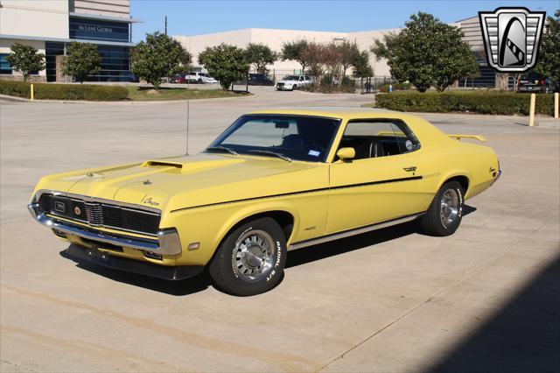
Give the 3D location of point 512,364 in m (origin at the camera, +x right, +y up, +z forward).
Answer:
(1.49, -1.14, 4.34)

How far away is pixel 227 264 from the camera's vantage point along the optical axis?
545 centimetres

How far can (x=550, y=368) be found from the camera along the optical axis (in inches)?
169

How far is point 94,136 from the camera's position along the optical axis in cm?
2058

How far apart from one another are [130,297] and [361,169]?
2465mm

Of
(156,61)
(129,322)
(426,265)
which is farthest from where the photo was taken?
(156,61)

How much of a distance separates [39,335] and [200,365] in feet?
4.40

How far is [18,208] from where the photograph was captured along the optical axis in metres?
9.27

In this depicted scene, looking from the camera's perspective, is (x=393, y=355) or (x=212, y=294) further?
(x=212, y=294)

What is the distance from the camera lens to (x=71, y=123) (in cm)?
2609

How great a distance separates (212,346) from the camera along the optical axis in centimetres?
466

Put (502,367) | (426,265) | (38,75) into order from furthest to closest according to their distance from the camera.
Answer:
(38,75) > (426,265) > (502,367)

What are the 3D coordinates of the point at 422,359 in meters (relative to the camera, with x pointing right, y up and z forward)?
(0.93, -1.12, 4.42)

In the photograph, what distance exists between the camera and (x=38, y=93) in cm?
4606

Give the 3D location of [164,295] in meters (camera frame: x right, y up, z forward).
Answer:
(-0.98, -0.93, 5.77)

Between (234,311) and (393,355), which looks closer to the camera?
(393,355)

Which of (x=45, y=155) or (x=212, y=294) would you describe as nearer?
(x=212, y=294)

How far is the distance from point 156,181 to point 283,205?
1081 millimetres

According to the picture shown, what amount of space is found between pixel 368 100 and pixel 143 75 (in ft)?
53.9

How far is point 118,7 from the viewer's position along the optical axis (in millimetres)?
74625

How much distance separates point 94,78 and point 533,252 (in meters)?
67.1

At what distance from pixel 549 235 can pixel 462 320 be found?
326 cm

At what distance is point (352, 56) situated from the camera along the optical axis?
235 feet
